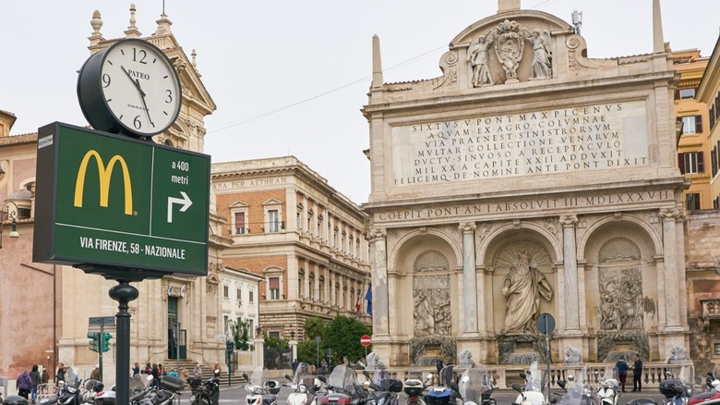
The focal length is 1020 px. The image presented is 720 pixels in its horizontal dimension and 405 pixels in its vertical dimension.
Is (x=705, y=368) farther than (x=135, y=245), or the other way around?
(x=705, y=368)

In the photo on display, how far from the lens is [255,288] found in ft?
236

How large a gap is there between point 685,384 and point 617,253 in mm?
24979

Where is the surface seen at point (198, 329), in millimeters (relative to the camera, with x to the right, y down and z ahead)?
(-9058, 7097, 56875)

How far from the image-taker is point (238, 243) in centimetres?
7944

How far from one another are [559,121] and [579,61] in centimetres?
261

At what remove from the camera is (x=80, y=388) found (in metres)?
22.0

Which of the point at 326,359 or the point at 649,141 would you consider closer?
the point at 649,141

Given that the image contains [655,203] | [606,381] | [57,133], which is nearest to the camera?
[57,133]

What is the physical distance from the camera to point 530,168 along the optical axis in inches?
1698

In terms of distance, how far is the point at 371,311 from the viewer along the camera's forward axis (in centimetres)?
4694

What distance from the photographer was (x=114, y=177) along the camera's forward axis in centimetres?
835

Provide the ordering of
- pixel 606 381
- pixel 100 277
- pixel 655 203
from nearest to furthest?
1. pixel 606 381
2. pixel 655 203
3. pixel 100 277

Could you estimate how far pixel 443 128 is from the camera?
44562mm

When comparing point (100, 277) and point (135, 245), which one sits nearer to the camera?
point (135, 245)

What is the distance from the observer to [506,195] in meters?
42.2

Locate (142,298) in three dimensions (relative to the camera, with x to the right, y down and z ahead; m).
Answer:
(-10.92, 4.80, 51.09)

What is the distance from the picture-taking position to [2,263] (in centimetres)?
5091

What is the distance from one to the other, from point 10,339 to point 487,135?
2559cm

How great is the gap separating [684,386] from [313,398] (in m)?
6.84

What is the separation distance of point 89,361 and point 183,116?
15.6 meters

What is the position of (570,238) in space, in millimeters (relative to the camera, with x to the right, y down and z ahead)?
(8555, 1448, 41438)

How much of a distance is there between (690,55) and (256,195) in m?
33.9
